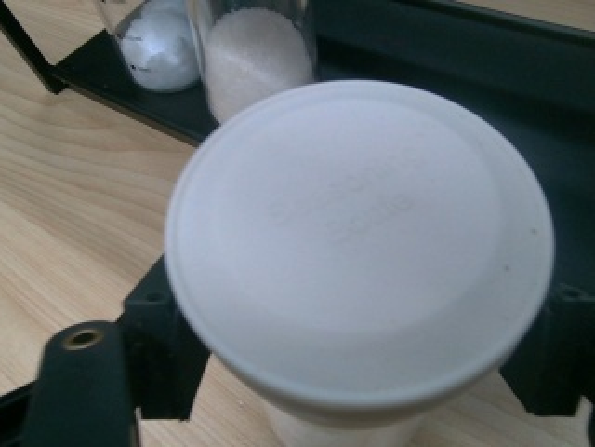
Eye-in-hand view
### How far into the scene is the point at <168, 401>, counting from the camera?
~2.9 inches

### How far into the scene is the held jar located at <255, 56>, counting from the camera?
~7.3 inches

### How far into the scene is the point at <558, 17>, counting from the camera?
~11.8 inches

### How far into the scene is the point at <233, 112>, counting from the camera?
~8.4 inches

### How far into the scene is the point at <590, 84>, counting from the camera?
~9.5 inches

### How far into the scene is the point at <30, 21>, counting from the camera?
~13.9 inches

